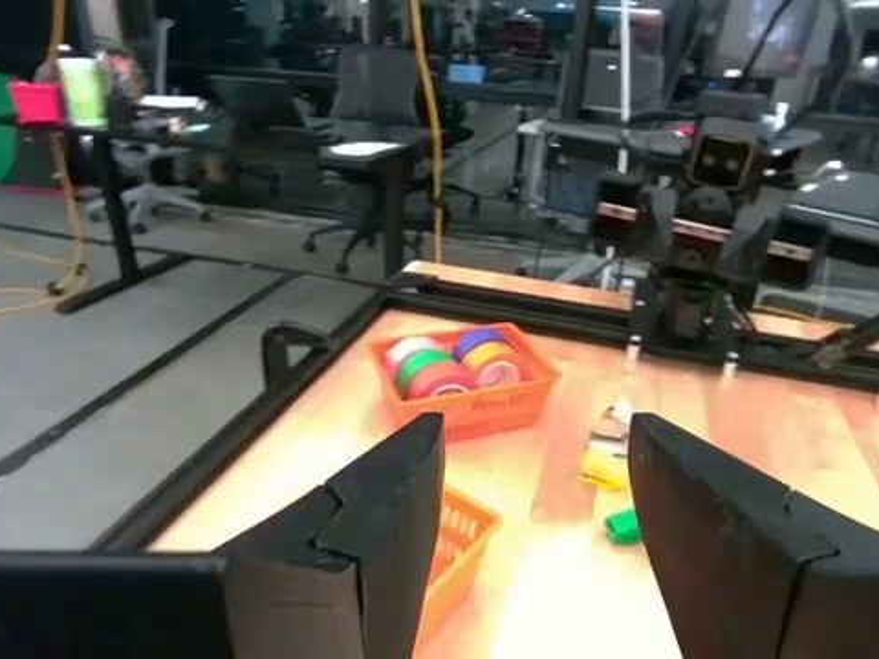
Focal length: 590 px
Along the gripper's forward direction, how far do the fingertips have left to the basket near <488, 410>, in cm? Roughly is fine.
The approach depth from the fingertips to the basket near <488, 410> is about 37cm.
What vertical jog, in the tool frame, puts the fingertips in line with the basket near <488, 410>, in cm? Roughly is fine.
The up/down move of the end effector in its own frame that lines it up with the basket near <488, 410> is 18cm down.
